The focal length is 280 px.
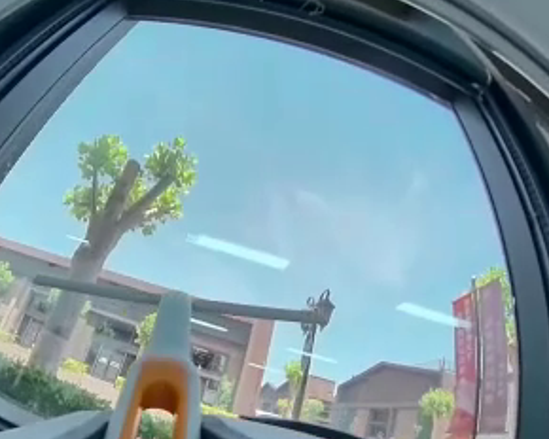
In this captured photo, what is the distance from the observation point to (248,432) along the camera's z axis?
7.2 centimetres

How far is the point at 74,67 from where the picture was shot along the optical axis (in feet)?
1.321

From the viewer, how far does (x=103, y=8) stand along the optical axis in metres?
0.447

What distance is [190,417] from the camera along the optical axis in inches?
3.03

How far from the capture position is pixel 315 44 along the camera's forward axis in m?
0.600

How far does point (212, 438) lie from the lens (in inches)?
2.77

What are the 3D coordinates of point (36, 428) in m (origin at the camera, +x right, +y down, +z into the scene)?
(-0.063, 0.060, 0.048)

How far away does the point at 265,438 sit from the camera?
0.070m

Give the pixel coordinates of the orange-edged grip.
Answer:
[158,356]

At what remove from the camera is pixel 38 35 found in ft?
0.992

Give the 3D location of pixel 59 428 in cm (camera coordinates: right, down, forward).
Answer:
(-5.8, 6.1, 5.3)
